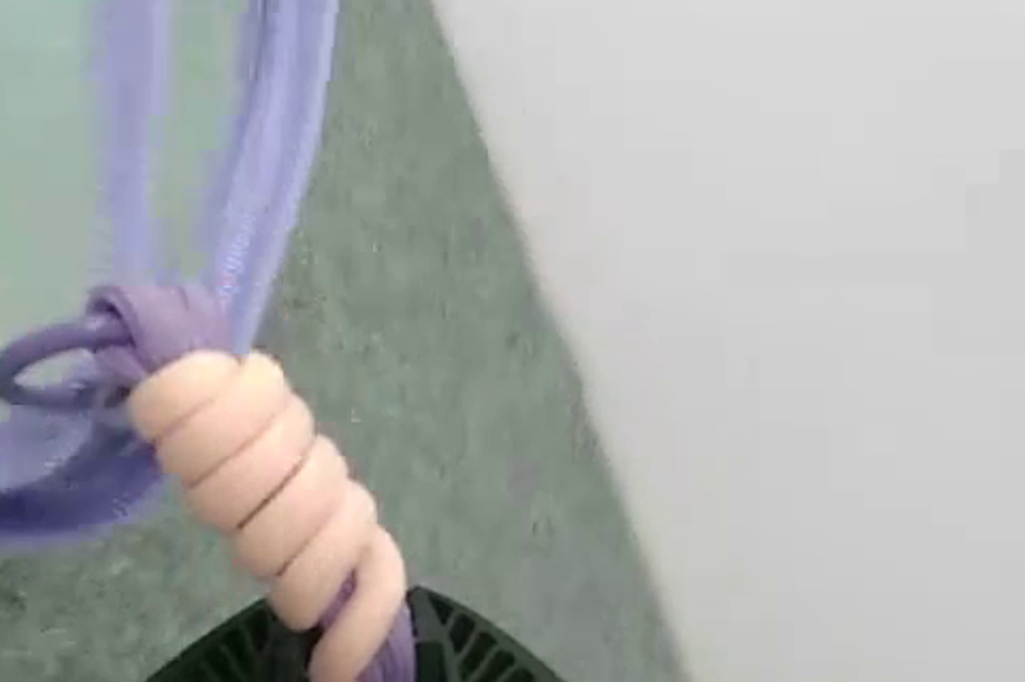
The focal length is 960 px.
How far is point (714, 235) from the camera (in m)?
0.512
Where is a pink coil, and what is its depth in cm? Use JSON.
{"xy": [222, 418], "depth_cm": 9.2}
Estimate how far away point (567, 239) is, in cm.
55.8
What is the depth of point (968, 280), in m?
0.457
